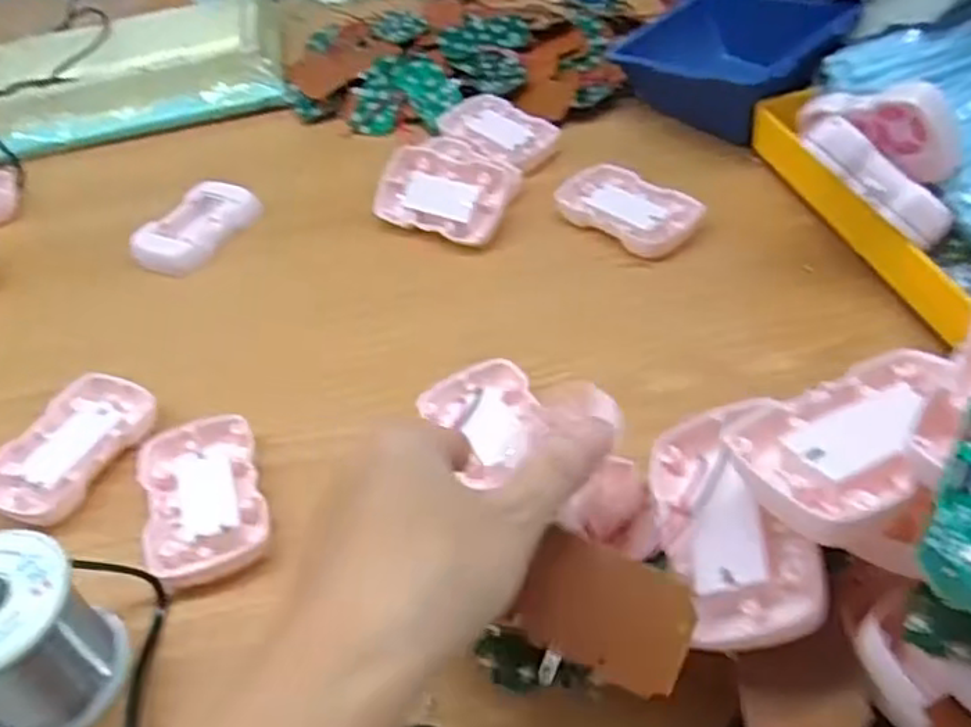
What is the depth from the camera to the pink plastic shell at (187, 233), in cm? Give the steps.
Edge pixels: (143, 267), (247, 188)
Physical size across the view ≈ 8.9 cm
Apparent size = √((247 - 143)² + (267 - 188)²) = 131 px
Focal length ≈ 820 px
Depth = focal length · physical size / apparent size = 820 · 8.9 / 131 = 55.7 cm
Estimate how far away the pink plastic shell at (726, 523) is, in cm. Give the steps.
Edge pixels: (700, 413), (773, 646)
Physical size across the view ≈ 8.7 cm
Apparent size = √((773 - 700)² + (646 - 413)²) = 244 px
Depth = focal length · physical size / apparent size = 820 · 8.7 / 244 = 29.2 cm
